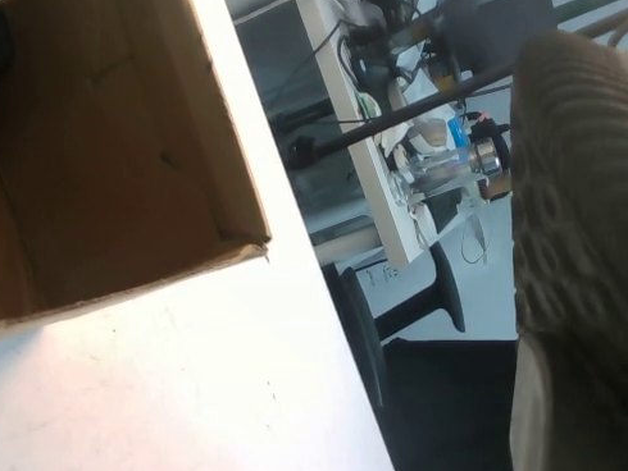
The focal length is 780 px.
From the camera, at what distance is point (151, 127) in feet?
1.199

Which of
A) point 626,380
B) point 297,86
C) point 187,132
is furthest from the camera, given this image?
point 297,86

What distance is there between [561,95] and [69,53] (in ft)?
0.999

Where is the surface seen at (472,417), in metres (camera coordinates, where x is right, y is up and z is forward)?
(0.283, -0.327, 1.382)

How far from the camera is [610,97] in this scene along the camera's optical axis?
11.2 centimetres

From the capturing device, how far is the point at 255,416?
22.63 inches

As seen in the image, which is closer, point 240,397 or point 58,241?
point 58,241

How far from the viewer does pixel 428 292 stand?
1.823m

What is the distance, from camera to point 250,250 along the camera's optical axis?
33.8 cm

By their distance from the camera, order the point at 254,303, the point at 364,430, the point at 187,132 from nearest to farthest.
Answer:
1. the point at 187,132
2. the point at 254,303
3. the point at 364,430

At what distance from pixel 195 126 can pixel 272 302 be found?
329 mm

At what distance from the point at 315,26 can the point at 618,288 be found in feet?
4.259

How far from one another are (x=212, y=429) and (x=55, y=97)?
24.2 cm

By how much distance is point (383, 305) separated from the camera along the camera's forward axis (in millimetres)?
2187

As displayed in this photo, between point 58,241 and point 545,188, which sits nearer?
point 545,188

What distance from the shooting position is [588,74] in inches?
4.63

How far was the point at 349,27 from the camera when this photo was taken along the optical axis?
147.1cm

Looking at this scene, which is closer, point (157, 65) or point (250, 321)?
point (157, 65)

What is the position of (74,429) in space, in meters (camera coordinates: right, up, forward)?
(-0.119, -0.097, 0.396)

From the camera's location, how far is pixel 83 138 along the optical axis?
37.7 cm

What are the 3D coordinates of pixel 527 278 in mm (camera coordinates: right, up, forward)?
(35, -7, 128)

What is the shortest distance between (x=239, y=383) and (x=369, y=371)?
787 mm

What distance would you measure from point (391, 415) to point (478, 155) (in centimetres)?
51.5
